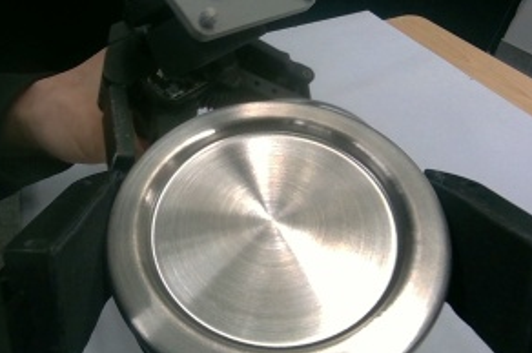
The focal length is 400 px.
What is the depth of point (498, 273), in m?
0.070
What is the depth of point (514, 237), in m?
0.066
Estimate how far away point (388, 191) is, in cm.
8.0
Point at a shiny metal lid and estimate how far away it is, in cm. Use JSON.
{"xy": [279, 244], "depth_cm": 7.6}
